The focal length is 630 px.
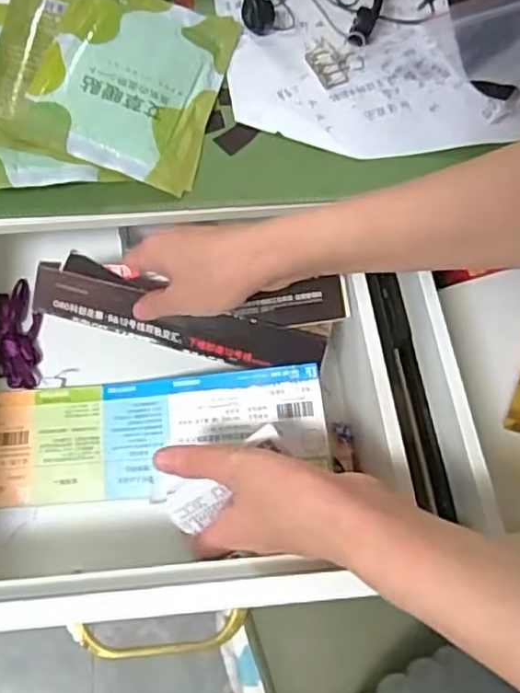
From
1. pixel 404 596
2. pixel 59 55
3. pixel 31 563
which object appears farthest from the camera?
pixel 31 563

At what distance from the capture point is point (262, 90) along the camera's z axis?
0.42 meters

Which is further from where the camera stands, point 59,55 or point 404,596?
point 59,55

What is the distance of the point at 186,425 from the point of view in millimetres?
451

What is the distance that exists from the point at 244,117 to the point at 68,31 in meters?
0.14

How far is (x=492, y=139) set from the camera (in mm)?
425

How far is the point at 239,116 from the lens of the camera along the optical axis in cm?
41.7

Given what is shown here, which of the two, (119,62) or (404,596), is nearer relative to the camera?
(404,596)

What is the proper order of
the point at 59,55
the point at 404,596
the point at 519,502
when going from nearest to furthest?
the point at 404,596, the point at 59,55, the point at 519,502

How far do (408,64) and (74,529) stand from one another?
1.321ft

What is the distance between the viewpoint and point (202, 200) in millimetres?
396

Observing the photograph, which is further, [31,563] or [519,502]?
[519,502]

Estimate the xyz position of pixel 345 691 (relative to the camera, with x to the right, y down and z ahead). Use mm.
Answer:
(62, 263, 578)

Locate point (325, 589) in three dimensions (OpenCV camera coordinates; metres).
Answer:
(0.030, 0.116, 0.354)

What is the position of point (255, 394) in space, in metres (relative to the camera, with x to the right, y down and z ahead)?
(-0.005, 0.027, 0.437)

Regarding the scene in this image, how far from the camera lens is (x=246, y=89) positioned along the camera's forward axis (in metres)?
0.42

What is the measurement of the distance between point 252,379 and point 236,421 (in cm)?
3.0

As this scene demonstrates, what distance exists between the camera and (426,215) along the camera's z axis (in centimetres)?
32.0

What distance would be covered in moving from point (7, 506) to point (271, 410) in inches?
7.41

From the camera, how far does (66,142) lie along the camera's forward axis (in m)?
0.37

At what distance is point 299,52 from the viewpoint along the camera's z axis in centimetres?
44.3

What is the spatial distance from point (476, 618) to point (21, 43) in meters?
0.41

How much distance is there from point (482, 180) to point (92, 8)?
0.29 metres
